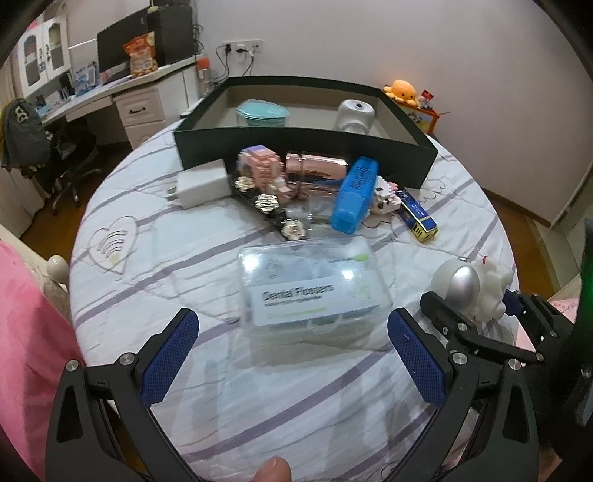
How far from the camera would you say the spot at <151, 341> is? 7.4 centimeters
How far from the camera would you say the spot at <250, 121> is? 25.3 centimeters
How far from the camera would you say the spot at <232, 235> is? 18.0 centimeters
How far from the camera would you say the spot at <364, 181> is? 17.1 centimeters
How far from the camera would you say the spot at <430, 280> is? 16.3 centimeters
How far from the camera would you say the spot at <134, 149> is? 99.0 centimeters
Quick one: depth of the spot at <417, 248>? 18.2 centimeters
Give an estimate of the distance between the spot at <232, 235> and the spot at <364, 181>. 11.4 centimeters
